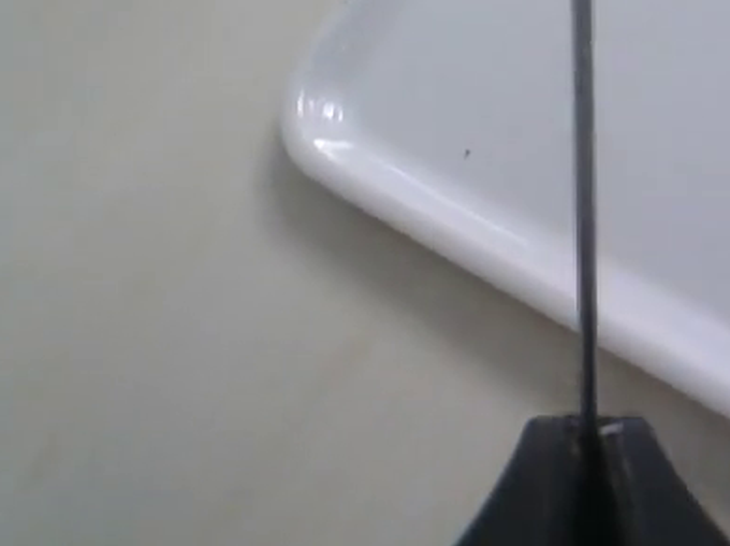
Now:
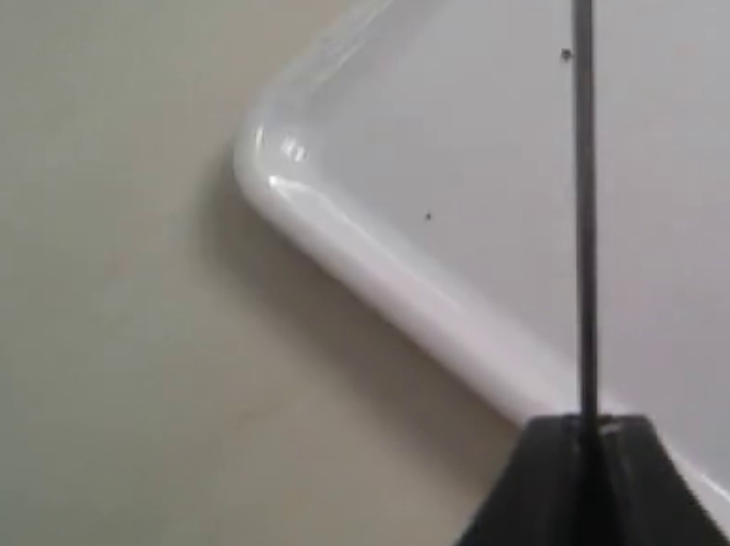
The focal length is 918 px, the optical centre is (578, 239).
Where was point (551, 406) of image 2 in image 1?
[606, 308]
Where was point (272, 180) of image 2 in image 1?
[318, 143]
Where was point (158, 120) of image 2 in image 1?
[210, 107]
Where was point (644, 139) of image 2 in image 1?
[662, 35]
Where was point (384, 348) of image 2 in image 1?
[446, 281]
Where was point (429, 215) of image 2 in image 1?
[468, 153]
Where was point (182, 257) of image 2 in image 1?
[253, 229]
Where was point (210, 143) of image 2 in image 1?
[259, 119]
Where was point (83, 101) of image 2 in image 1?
[142, 102]
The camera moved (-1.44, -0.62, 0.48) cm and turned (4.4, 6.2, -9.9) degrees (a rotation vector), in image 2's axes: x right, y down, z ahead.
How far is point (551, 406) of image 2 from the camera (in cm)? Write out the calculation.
In image 1: (606, 308)
Lens distortion: small
Without the rotation = (606, 308) rotated by (-4.4, -6.2, 9.9) degrees = (488, 375)
Shift in x = 488 - 551 = -63 px
Pixels from centre = 488 - 578 = -90 px
Depth = (focal length * move right - pixels from centre * move ahead) / shift = (918 * (-1.44) - (-90) * 0.48) / (-63) = (-1321.92 - (-43.2)) / (-63) = -1278.72 / (-63) = 20.3 cm
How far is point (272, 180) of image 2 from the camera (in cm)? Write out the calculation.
In image 1: (318, 143)
Lens distortion: small
Without the rotation = (318, 143) rotated by (-4.4, -6.2, 9.9) degrees = (225, 158)
Shift in x = 225 - 272 = -47 px
Pixels from centre = 225 - 578 = -353 px
Depth = (focal length * move right - pixels from centre * move ahead) / shift = (918 * (-1.44) - (-353) * 0.48) / (-47) = (-1321.92 - (-169.44)) / (-47) = -1152.48 / (-47) = 24.5 cm
